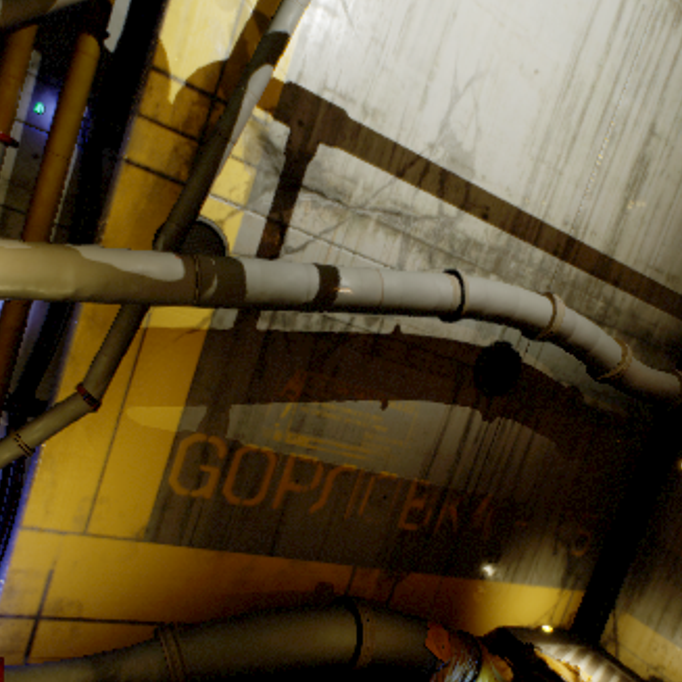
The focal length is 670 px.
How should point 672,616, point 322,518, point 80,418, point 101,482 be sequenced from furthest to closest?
point 672,616
point 322,518
point 101,482
point 80,418

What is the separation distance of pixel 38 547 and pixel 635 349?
9.18 meters

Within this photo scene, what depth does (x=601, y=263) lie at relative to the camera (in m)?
10.2

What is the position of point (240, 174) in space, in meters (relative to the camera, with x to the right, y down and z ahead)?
(-1.08, -1.78, 7.60)

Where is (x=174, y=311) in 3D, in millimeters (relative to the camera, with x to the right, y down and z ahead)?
(-1829, -288, 7541)

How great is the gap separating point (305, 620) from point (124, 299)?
4.32m

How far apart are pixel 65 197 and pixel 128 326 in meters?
1.57

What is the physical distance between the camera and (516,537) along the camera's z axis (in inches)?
414

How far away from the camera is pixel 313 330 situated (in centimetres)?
831

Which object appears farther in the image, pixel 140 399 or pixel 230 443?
pixel 230 443

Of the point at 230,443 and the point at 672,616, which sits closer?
the point at 230,443

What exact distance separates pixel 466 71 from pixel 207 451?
18.4 feet

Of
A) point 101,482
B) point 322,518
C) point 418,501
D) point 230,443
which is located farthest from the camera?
point 418,501

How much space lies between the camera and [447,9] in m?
8.32

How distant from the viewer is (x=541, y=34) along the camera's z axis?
353 inches

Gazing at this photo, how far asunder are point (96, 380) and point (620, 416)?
27.4 ft

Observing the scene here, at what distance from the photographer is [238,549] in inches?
330

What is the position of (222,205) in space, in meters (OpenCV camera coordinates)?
(-1.28, -1.44, 7.57)

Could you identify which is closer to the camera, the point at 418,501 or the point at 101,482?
the point at 101,482

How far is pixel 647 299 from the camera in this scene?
10.8m

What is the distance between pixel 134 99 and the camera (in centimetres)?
739

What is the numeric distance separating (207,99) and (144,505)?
4538 millimetres

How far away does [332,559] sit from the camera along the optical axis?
29.6 ft
